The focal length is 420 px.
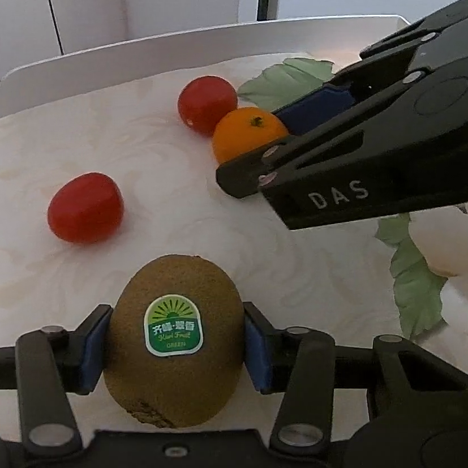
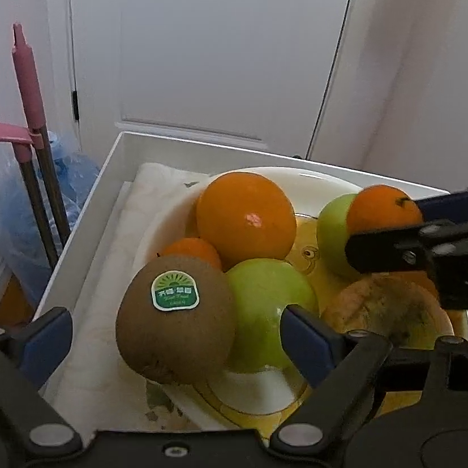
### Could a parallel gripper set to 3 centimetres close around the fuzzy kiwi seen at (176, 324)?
No.

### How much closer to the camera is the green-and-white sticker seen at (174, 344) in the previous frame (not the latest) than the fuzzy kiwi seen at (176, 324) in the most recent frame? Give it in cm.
3.4 centimetres.

